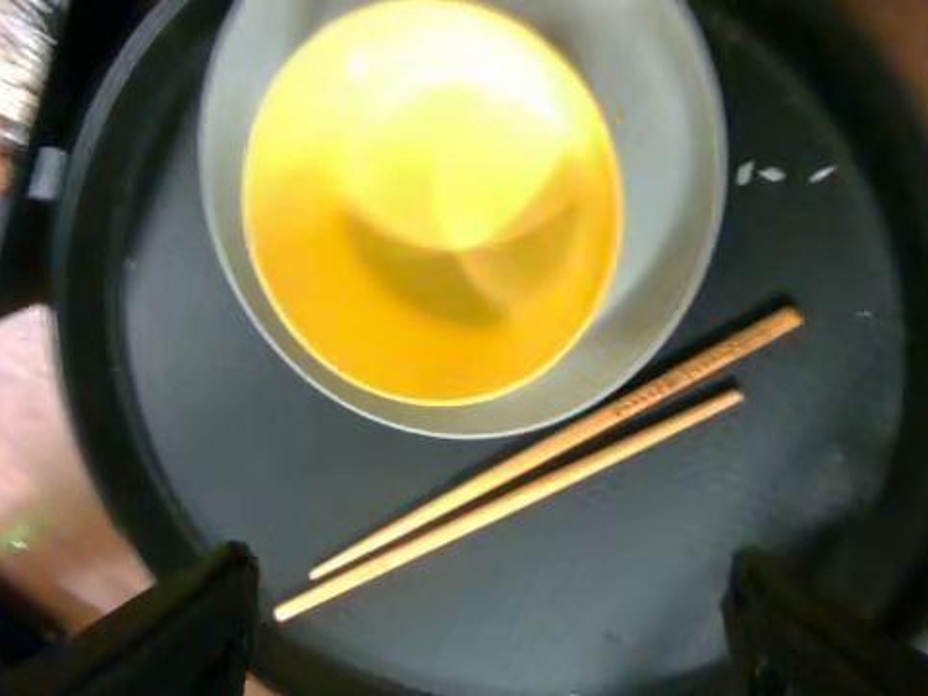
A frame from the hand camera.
How far forward must the end effector still travel before its fingertips come level with the grey-green plate located at (677, 116)?
(A) 26.9 centimetres
(B) 13.8 centimetres
B
How big is the gap between the gripper tips and the chopsticks located at (536, 492)?
(A) 30.5 centimetres
(B) 16.7 centimetres
(C) 9.2 centimetres
B
Compute the left/right, up/down and forward/back components of the move to the yellow bowl located at (435, 203), in the hand frame.
(A) 2.0 centimetres to the right, then 2.2 centimetres up, then 16.3 centimetres forward
(B) 2.0 centimetres to the left, then 2.2 centimetres up, then 16.3 centimetres forward
(C) 2.0 centimetres to the left, then 2.2 centimetres down, then 16.3 centimetres forward
(D) 2.0 centimetres to the right, then 2.2 centimetres down, then 16.3 centimetres forward
B
In the wrist image, what vertical offset does the grey-green plate located at (677, 116) have from the end effector's pointing axis?
(A) 5.5 centimetres down
(B) 5.5 centimetres up
B
hmm, the grey-green plate located at (677, 116)... left of my hand or right?
(A) right
(B) left
A
Along the approach vector, what's the offset from the TCP to the large round black tray located at (803, 522)?
(A) 25.4 centimetres
(B) 2.6 centimetres
(C) 5.5 centimetres
(D) 11.8 centimetres
D
Please report the left/right offset of the large round black tray located at (803, 522) from the gripper.
(A) 12.0 centimetres to the right
(B) 12.0 centimetres to the left
A
